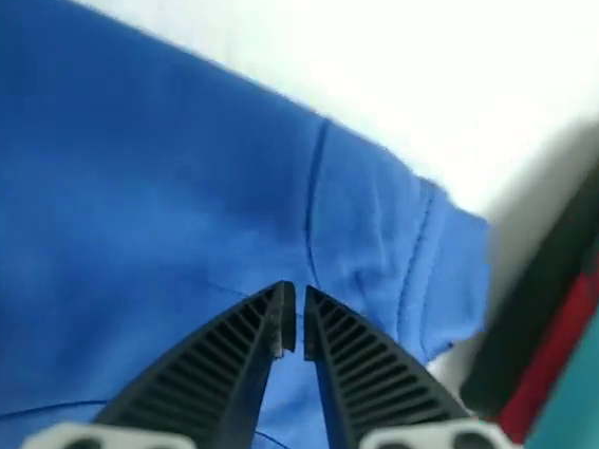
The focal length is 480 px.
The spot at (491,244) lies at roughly 16.6 cm from the camera.
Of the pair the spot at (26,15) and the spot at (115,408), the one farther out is the spot at (26,15).
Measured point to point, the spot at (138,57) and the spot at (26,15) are 3.2 cm apart.
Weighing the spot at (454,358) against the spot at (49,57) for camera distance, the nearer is the spot at (49,57).
